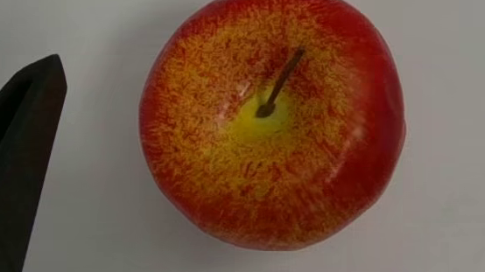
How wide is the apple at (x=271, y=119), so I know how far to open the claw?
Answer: 3 inches
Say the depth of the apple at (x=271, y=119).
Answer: 6 inches
